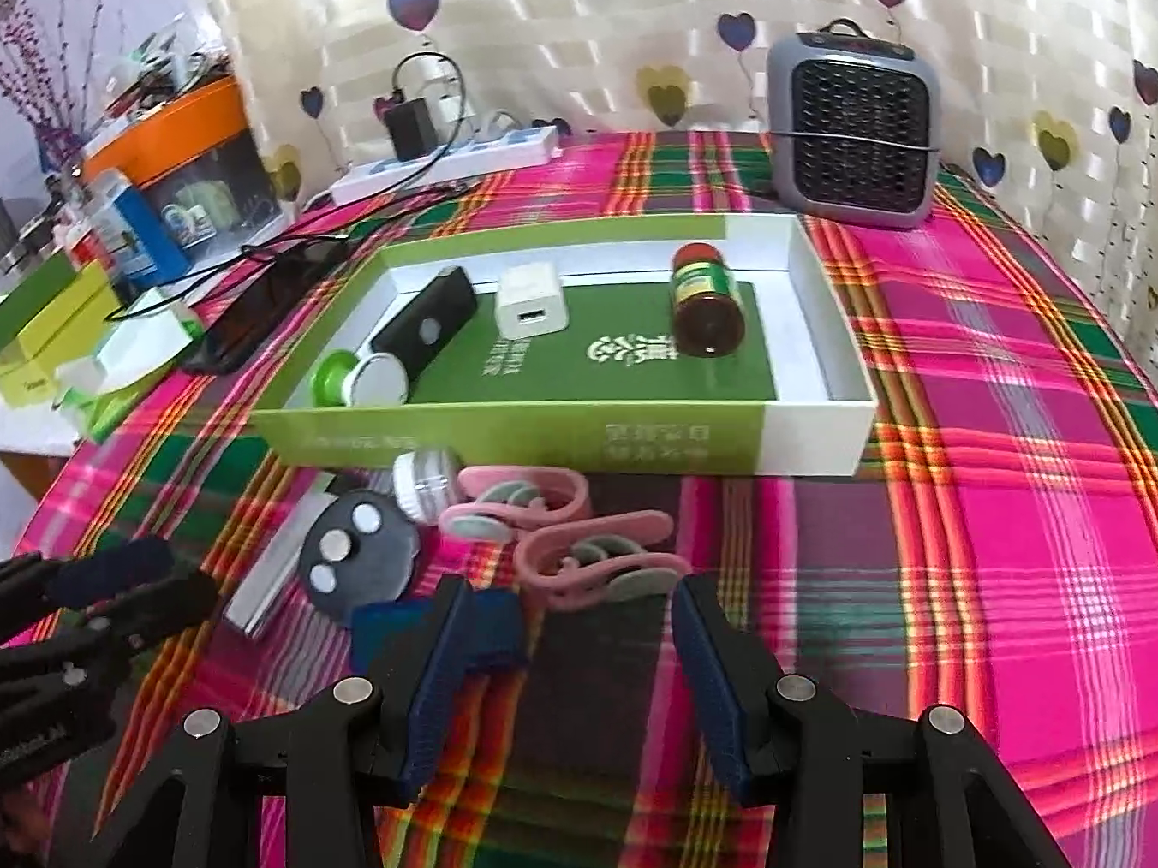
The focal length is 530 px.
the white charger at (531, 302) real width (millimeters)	32
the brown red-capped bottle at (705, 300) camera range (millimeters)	198
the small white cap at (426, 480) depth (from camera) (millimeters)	168
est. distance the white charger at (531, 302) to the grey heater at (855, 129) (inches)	9.2
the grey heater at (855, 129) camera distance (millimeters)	243
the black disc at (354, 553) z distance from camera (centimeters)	16.0
